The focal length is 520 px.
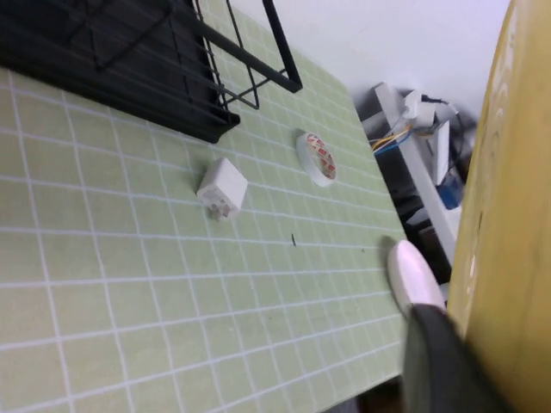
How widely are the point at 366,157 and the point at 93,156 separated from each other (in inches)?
26.83

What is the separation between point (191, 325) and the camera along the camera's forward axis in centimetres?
46.3

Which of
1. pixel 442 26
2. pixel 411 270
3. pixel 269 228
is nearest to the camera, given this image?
pixel 269 228

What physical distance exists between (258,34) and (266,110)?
18.6 centimetres

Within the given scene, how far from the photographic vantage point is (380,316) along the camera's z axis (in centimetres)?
76.6

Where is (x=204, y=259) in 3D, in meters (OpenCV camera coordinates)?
(-0.068, 0.045, 0.518)

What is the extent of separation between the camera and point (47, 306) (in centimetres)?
36.7

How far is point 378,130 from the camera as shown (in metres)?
1.222

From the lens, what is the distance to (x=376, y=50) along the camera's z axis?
3.577ft

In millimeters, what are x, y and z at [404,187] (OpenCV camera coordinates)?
(320, -65, 1263)

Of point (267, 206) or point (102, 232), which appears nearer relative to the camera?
point (102, 232)

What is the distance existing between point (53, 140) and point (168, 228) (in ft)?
0.416

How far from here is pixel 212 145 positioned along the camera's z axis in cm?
62.2

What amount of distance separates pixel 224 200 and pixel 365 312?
0.295 meters

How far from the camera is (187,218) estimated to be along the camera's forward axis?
524 mm

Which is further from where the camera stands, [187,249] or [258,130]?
[258,130]

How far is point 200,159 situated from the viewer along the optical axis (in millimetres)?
589

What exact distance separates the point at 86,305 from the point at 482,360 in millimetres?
350

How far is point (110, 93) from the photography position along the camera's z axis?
1.650ft

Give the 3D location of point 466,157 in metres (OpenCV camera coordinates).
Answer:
(0.483, -0.140, 1.302)

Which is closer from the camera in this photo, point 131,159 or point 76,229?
point 76,229

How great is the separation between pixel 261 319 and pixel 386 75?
794 millimetres

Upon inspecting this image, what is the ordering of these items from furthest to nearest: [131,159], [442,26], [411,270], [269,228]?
1. [442,26]
2. [411,270]
3. [269,228]
4. [131,159]
